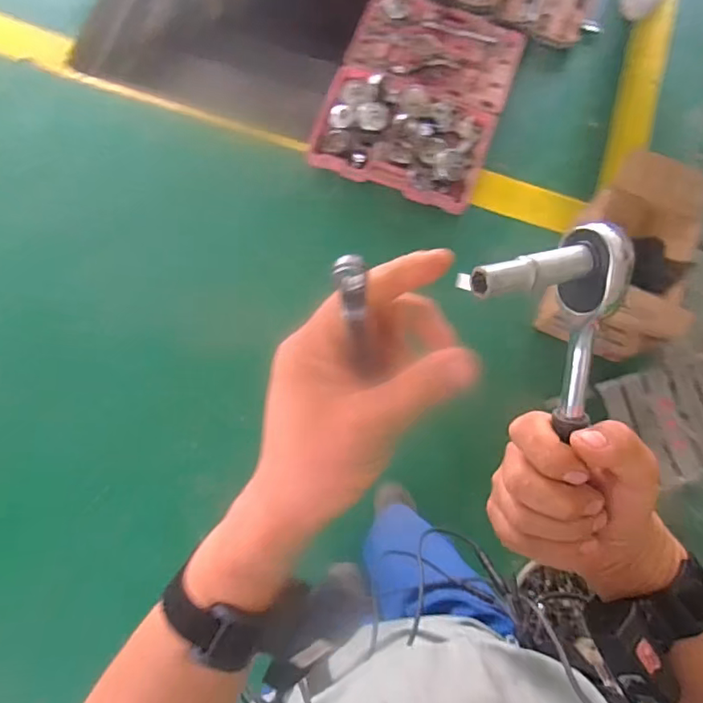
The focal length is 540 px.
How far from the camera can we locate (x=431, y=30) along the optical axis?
1714 mm

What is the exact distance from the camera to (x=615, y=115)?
172.8 centimetres

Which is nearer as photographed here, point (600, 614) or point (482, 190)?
point (600, 614)

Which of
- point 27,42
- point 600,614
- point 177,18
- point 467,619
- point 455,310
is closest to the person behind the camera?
point 600,614

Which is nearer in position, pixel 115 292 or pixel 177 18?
pixel 115 292

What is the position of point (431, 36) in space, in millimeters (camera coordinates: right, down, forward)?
(245, -970, 1700)

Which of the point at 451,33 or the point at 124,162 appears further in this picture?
the point at 451,33

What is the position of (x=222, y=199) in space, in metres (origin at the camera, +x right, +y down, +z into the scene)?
(-0.355, -0.417, 1.494)

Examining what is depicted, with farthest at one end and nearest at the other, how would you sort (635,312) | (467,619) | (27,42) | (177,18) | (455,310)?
(177,18)
(27,42)
(455,310)
(635,312)
(467,619)

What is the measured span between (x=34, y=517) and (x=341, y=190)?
4.214 feet

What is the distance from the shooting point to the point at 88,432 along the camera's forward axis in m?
1.487

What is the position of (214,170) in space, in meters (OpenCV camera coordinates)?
(-0.376, -0.495, 1.493)

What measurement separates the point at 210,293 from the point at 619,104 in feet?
4.578

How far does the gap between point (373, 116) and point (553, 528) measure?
1521mm

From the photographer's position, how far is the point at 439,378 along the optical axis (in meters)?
0.247

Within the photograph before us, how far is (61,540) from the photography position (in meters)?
1.545

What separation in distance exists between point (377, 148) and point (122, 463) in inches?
45.99

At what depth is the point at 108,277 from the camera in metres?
1.486

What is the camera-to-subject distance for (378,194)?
1569mm

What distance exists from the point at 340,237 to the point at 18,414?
1.018m

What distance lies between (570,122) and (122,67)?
1.423 metres

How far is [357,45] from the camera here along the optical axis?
5.430 ft

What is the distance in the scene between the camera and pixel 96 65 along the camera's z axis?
1.692 m
